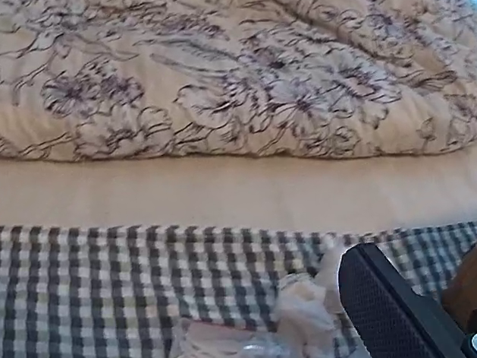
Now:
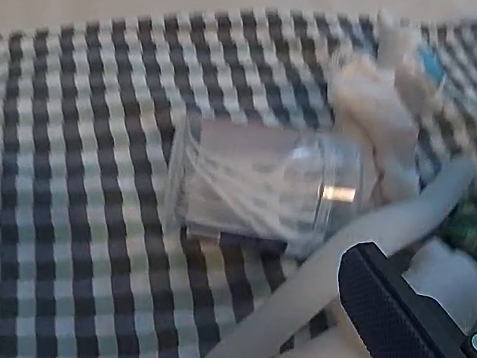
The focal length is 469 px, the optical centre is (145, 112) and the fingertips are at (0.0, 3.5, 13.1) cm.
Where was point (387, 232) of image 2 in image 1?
out of view
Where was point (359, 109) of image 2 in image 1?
[296, 317]
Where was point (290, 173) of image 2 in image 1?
out of view
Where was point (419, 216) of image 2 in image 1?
out of view
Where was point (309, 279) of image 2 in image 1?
out of view
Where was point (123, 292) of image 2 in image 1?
out of view
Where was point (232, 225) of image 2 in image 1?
out of view
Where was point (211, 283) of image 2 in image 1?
out of view
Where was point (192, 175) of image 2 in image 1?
[182, 355]
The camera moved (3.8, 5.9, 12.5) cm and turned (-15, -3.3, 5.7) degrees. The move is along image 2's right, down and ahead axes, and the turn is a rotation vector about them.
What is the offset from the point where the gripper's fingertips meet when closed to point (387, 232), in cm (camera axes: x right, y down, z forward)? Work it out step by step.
Same point in image 1: out of view, so can't triangulate
Estimated depth ≈ 16.7 cm
Right of the camera ≈ 9.7 cm
Down from the camera ≈ 4.8 cm
Offset = (right, down, depth) − fingertips = (9.7, 4.8, 16.7) − (0.0, 3.5, 13.1) = (9.7, 1.3, 3.6) cm
If I closed now, would that point be between the fingertips? no
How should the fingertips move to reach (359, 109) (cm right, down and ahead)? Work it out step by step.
Same point in image 1: (296, 317)
Lens distortion: too large to triangulate
Estimated depth ≈ 22.3 cm
Right of the camera ≈ 11.0 cm
Down from the camera ≈ -0.1 cm
Offset = (right, down, depth) − fingertips = (11.0, -0.1, 22.3) − (0.0, 3.5, 13.1) = (11.0, -3.6, 9.2) cm
If I closed now, would that point be between the fingertips? no
